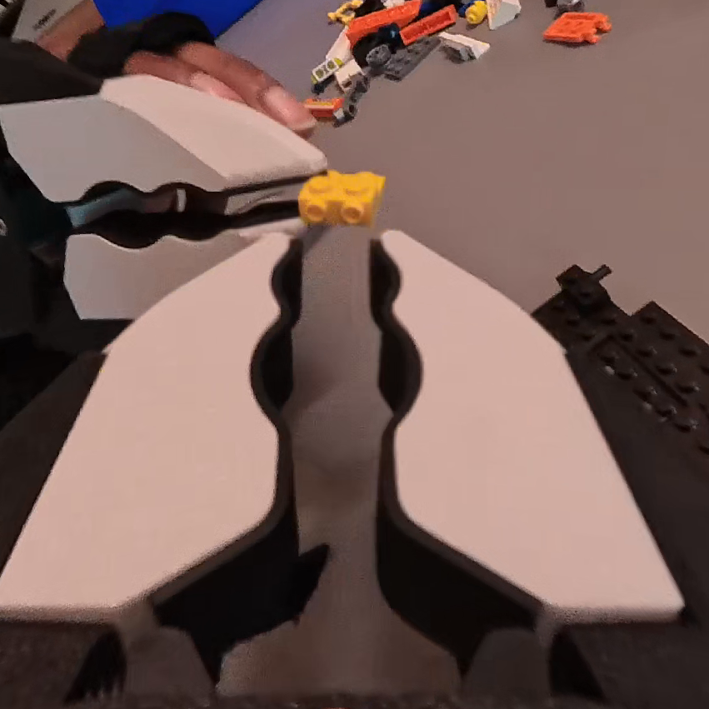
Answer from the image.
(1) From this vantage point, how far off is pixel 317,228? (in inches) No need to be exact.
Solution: 13
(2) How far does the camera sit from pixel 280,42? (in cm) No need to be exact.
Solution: 48
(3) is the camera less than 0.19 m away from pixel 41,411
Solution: Yes
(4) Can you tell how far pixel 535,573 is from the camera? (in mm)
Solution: 69
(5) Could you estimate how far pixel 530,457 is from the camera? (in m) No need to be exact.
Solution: 0.08
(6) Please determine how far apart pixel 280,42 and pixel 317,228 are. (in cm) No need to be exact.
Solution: 24
